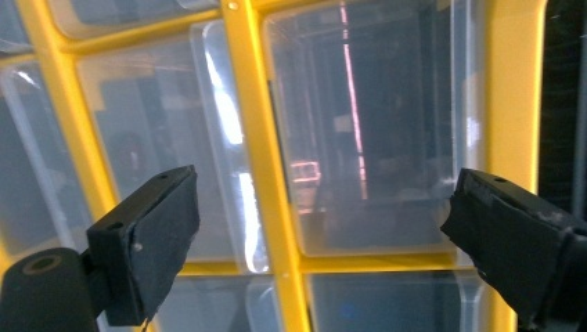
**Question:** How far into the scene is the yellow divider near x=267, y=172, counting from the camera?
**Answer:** 5.4 inches

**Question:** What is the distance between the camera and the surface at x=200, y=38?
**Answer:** 4.8 inches

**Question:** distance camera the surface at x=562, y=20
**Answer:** 62.2 inches

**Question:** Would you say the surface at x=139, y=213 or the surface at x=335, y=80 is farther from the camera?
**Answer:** the surface at x=335, y=80

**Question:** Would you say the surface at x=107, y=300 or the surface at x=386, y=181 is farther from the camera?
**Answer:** the surface at x=386, y=181

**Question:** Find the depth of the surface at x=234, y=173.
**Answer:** 5.3 inches

